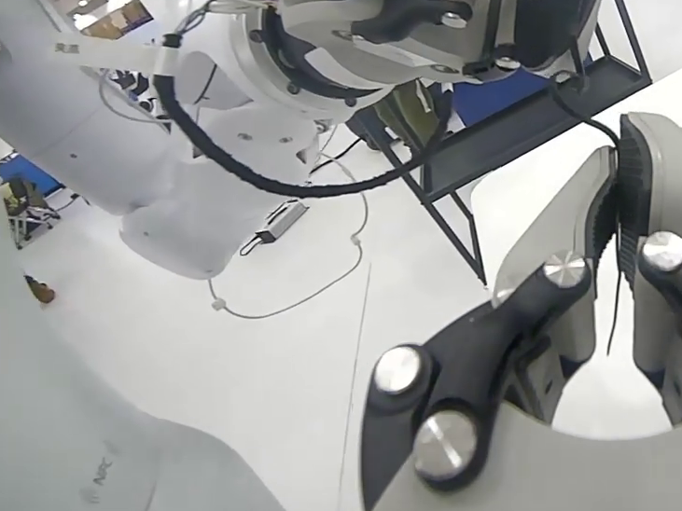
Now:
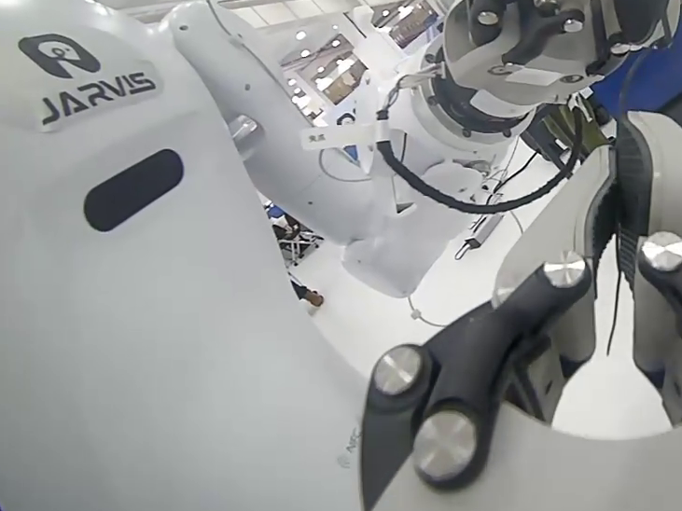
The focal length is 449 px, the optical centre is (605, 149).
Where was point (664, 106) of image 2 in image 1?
[516, 106]
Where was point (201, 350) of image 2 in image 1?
out of view
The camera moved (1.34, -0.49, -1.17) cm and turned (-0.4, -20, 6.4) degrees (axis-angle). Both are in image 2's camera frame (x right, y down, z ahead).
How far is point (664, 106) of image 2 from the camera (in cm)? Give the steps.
Same point in image 1: (516, 106)
Lens distortion: small
Corrected for the turn = (516, 106) rotated by (0.4, 20, -6.4) degrees = (670, 105)
Disparity in x = 670 - 664 = 6 px, too small to triangulate
Depth by eye ≈ 173.5 cm
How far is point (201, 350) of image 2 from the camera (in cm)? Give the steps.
Same point in image 1: out of view, so can't triangulate
Depth by eye ≈ 24.4 cm
